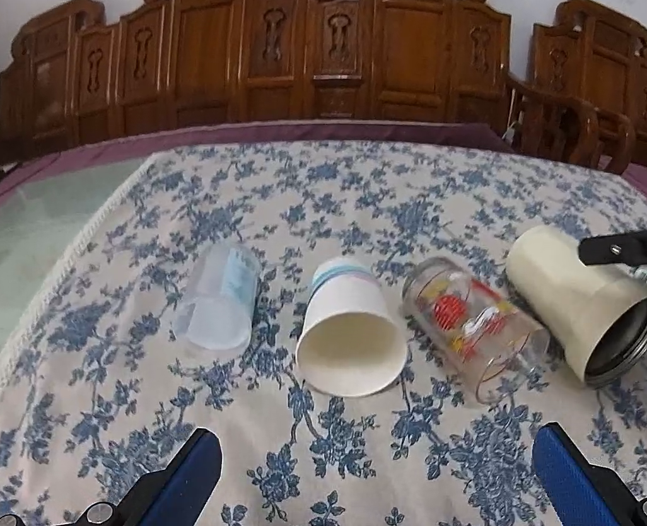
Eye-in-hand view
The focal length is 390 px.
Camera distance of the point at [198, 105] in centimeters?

Approximately 125.1 centimeters.

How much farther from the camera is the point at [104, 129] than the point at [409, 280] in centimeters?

Around 98.2 centimeters deeper.

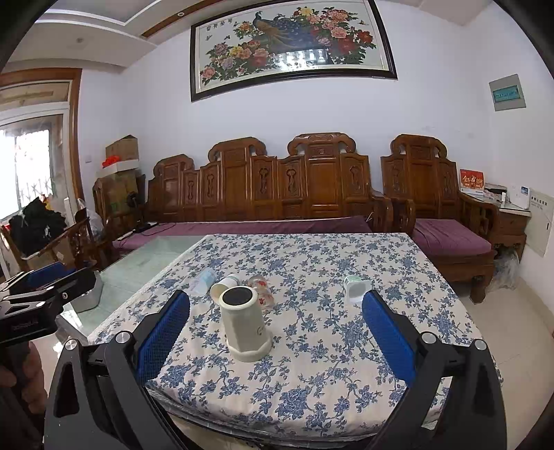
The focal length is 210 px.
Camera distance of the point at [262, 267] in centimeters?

Approximately 72.0 centimeters.

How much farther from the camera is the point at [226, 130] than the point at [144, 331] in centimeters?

Around 159.0 centimeters deeper.

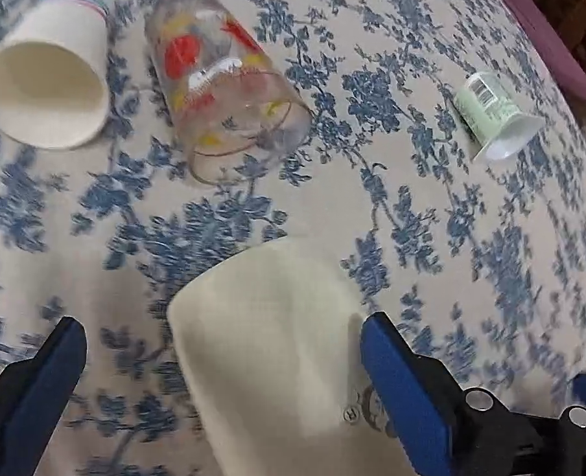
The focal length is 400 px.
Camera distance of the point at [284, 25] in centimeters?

Approximately 29.0 centimeters.

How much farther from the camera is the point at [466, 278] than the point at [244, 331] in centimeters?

Around 12.1 centimeters deeper.

